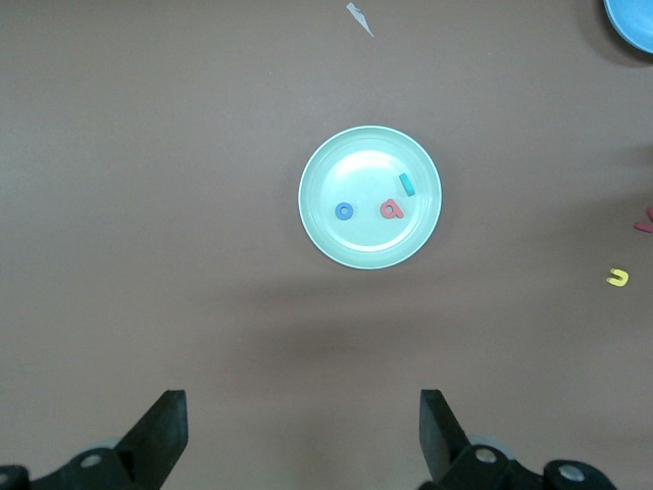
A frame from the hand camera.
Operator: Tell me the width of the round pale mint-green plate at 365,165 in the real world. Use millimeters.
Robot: 196 millimetres
